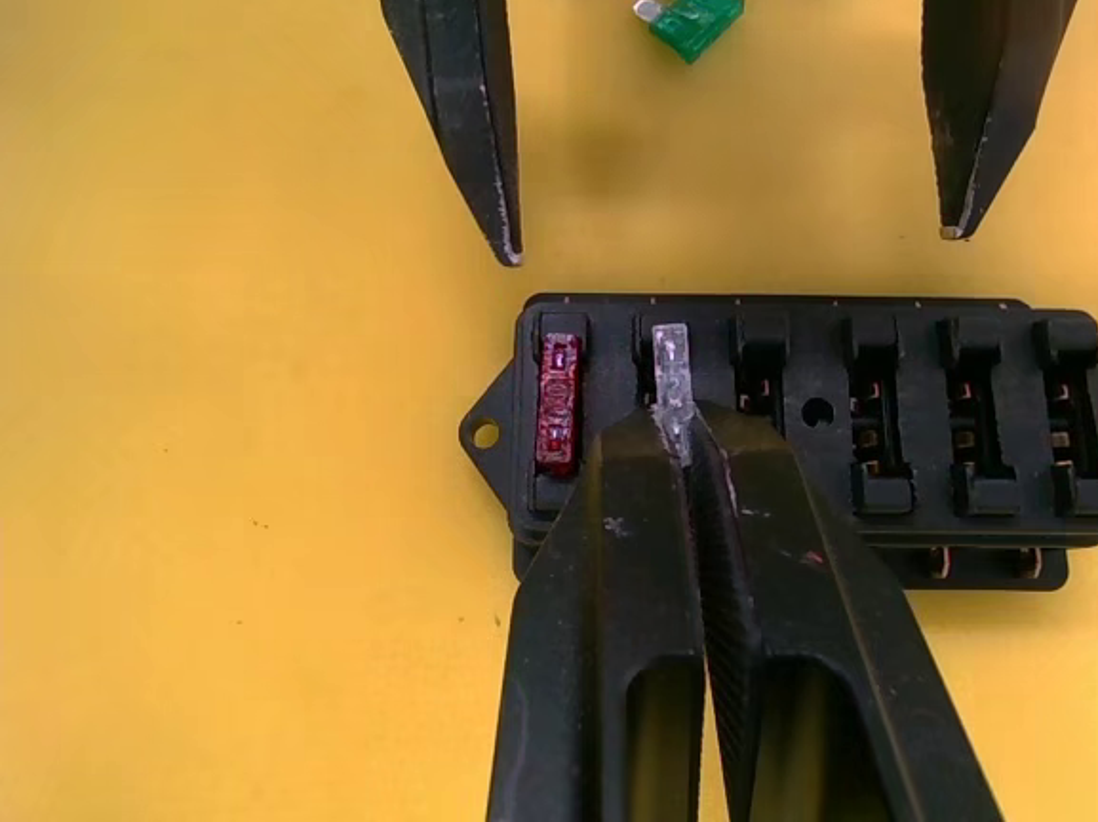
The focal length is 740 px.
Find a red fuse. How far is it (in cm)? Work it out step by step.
Pixel: (560, 347)
Opposite edges: (555, 474), (559, 334)
Apparent size = sqrt((559 - 555)**2 + (474 - 334)**2) = 140 px
True size ~ 2.0 cm
Depth = focal length * true size / apparent size = 740 * 2.0 / 140 = 10.6 cm
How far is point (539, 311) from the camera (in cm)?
11.1
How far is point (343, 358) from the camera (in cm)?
13.5
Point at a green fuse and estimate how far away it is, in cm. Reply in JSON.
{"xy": [705, 12], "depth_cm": 15.6}
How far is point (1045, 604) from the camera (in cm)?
12.4
